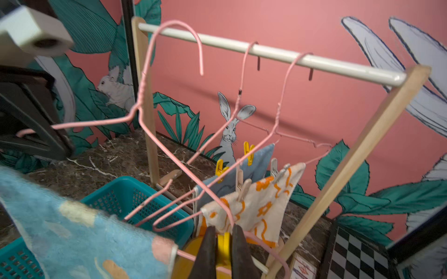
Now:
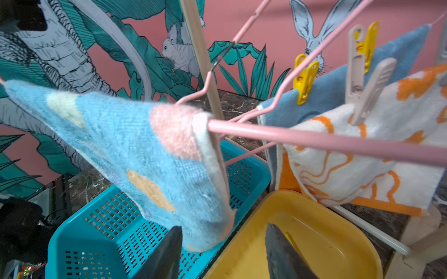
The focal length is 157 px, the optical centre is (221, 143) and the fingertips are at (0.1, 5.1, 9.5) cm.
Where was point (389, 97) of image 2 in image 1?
[253, 189]
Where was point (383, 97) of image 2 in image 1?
[250, 189]
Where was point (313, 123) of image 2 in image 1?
[220, 202]
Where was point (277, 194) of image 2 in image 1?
[197, 239]
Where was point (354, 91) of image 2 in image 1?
[239, 185]
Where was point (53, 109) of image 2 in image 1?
[60, 211]
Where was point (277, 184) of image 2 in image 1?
[197, 232]
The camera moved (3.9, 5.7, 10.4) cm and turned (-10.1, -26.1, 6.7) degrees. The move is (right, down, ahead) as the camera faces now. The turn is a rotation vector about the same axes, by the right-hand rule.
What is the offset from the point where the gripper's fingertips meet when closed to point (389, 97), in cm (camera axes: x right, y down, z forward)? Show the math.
Same point in image 1: (253, 189)
Lens distortion: small, but non-square pixels can throw off triangulation
Depth by eye ≈ 14.2 cm
Right of the camera ≈ 15.3 cm
Down from the camera ≈ -3.9 cm
From the fingertips = (right, down, depth) − fingertips = (15.3, -3.9, 14.2) − (0.1, 5.1, 9.5) = (15.2, -9.0, 4.7) cm
Is that point where the fingertips would close? no
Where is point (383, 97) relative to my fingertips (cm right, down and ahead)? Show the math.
Same point in image 1: (250, 189)
Lens distortion: small, but non-square pixels can throw off triangulation
Depth by eye ≈ 14.1 cm
Right of the camera ≈ 14.6 cm
Down from the camera ≈ -3.9 cm
From the fingertips = (right, down, depth) − fingertips = (14.6, -3.9, 14.1) − (0.1, 5.1, 9.5) = (14.5, -9.0, 4.6) cm
Is that point where the fingertips would close? no
